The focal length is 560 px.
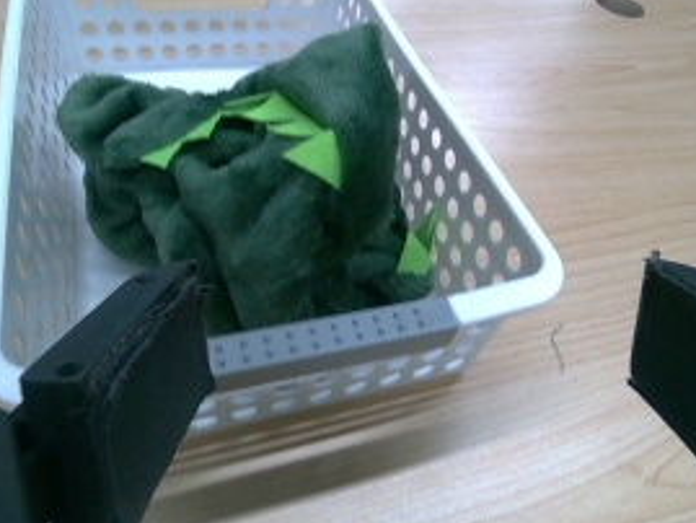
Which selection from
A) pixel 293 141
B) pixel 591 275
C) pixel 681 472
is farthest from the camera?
pixel 591 275

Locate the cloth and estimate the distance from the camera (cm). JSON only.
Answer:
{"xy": [241, 192], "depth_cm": 17.3}

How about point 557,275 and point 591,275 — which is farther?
point 591,275

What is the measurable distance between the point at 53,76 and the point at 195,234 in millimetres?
143

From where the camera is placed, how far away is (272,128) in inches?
6.83

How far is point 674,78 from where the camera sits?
1.450 ft

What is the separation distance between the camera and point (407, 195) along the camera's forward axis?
0.907 feet

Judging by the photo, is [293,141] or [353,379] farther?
[353,379]

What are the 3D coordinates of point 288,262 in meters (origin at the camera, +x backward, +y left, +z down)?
(-0.165, 0.017, 0.000)

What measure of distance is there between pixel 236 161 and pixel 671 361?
133 mm

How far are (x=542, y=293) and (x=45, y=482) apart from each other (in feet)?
0.488

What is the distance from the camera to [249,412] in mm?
204

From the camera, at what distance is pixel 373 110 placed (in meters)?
0.176

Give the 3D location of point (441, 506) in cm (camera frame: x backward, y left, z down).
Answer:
(-20.5, -3.4, 9.0)

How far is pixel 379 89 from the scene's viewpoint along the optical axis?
0.592ft

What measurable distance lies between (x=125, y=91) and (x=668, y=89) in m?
0.401

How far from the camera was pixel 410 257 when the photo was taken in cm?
22.4

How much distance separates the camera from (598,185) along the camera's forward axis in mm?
338
